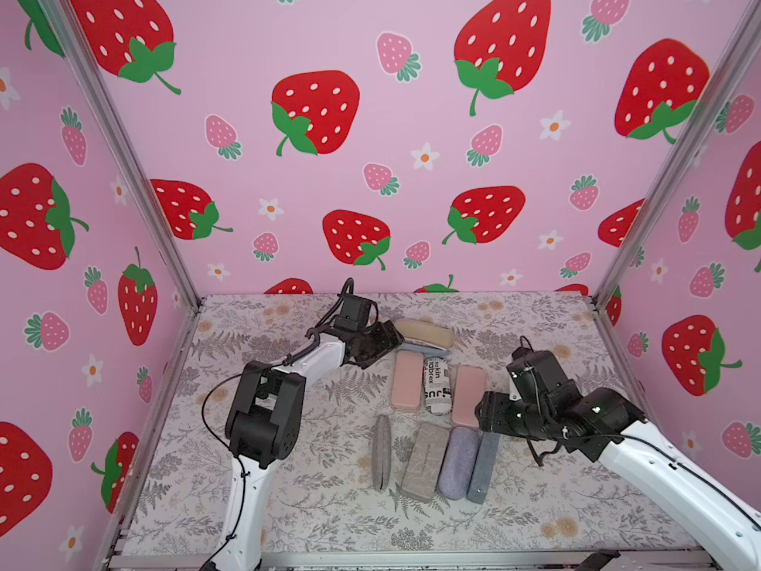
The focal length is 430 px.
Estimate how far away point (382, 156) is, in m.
0.953
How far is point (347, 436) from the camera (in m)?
0.967
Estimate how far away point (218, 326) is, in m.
1.180
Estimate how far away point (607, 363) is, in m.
1.106
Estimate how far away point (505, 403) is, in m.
0.697
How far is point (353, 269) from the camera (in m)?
1.192
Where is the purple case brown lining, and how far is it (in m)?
(461, 454), 0.903 m
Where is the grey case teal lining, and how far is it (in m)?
(421, 471), 0.878 m
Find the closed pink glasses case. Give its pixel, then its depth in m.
(408, 373), 1.062 m
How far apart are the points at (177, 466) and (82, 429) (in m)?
0.201
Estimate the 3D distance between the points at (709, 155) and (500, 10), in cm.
53.3
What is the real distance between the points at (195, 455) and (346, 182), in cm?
70.5
